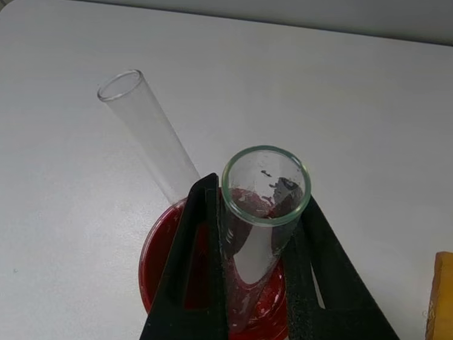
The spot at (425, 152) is 0.0cm above the table.
